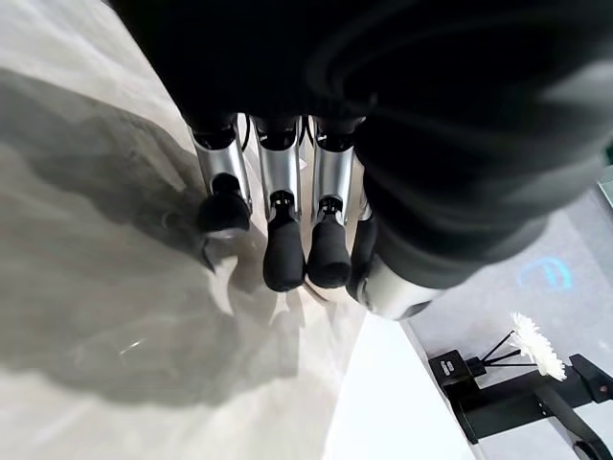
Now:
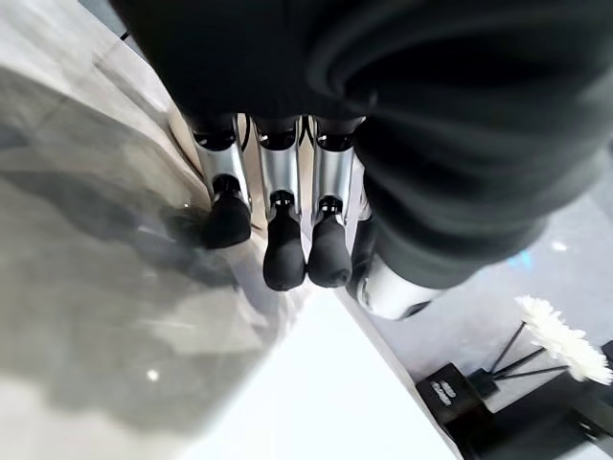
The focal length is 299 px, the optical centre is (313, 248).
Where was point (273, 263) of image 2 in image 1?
on the gripper
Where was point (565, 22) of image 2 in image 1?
on the gripper
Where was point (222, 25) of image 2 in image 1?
on the gripper
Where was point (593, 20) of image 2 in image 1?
on the gripper
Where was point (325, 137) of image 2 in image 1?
on the gripper
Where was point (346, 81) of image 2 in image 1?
on the gripper
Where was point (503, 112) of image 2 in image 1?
on the gripper
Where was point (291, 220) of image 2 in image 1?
on the gripper
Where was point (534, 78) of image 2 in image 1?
on the gripper
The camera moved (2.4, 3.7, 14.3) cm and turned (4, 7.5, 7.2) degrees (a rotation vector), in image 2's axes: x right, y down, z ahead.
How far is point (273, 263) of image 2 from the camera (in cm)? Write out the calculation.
In image 1: it moves with the camera, so can't triangulate
Estimated depth ≈ 11.7 cm
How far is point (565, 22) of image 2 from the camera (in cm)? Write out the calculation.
In image 1: it moves with the camera, so can't triangulate
Estimated depth ≈ 3.3 cm
